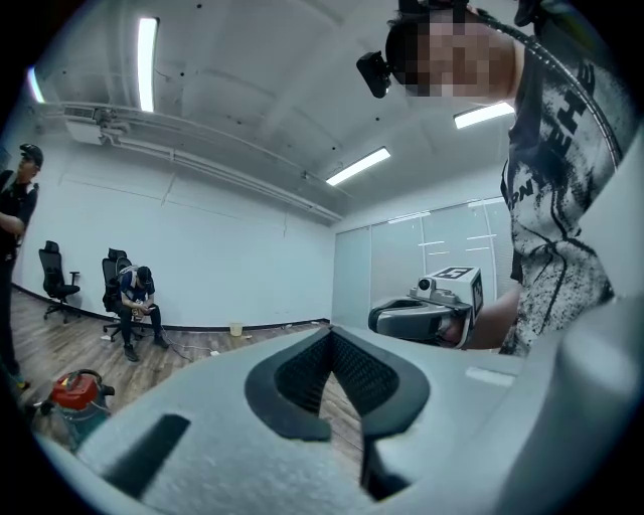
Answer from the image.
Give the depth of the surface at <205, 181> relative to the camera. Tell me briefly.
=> Around 7.7 ft.
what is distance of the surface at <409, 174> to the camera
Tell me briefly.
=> Somewhere near 8.9 ft.
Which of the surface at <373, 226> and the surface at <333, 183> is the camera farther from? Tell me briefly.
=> the surface at <373, 226>
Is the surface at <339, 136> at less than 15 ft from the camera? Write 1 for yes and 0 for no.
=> 1
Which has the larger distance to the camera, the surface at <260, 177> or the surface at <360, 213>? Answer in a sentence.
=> That's the surface at <360, 213>.
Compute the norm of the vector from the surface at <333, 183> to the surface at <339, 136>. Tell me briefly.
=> Somewhere around 3.2 ft.
